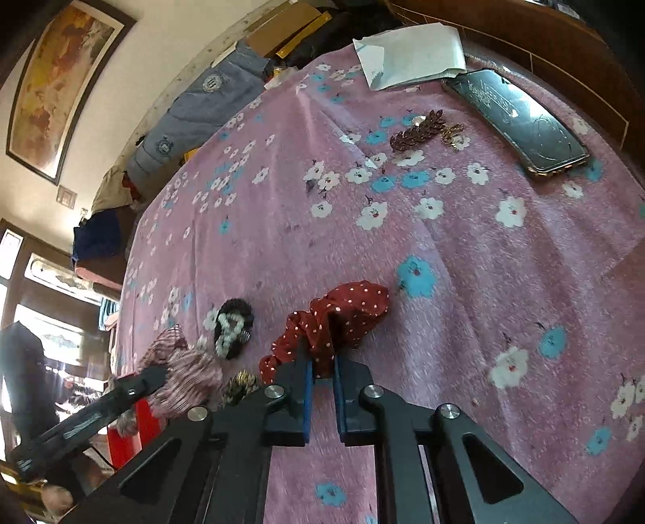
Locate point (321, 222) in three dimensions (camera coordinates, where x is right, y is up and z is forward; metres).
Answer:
(0.002, 0.047, 0.206)

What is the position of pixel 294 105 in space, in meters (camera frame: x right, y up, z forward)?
(-0.038, 0.266, 0.313)

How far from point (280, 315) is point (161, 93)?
1920 millimetres

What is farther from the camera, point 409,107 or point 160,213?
point 160,213

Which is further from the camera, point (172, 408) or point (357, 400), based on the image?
point (172, 408)

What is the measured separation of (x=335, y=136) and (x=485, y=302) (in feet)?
0.714

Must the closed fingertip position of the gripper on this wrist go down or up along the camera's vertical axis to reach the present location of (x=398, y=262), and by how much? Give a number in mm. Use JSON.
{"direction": "up", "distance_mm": 47}

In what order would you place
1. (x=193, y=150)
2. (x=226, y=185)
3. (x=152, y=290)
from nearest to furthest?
(x=226, y=185) → (x=152, y=290) → (x=193, y=150)

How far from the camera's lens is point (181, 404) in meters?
0.161

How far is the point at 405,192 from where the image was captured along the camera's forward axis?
0.171m

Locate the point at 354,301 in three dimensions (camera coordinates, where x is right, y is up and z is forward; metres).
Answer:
(0.018, -0.012, 0.125)

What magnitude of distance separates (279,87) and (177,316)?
43.9 cm

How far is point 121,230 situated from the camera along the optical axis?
4.708 ft

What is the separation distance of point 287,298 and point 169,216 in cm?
40.1

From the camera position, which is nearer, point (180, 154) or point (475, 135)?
point (475, 135)

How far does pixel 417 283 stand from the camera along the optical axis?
5.79 inches

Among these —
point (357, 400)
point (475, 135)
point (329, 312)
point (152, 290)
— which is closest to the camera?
point (357, 400)

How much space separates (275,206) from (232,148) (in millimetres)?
226

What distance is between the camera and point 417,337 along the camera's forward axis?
5.38 inches

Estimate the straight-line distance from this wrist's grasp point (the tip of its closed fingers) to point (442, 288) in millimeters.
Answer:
80

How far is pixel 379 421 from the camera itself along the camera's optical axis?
0.209ft

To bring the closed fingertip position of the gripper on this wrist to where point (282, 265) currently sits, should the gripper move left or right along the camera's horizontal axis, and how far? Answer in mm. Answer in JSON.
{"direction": "left", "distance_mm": 33}

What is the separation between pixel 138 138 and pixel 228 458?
2.221m

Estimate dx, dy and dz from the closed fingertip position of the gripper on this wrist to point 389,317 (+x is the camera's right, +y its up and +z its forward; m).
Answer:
(0.043, 0.011, 0.021)

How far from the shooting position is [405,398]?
127 mm

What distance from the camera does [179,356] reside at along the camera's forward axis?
16.4cm

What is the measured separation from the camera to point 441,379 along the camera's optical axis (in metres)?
0.121
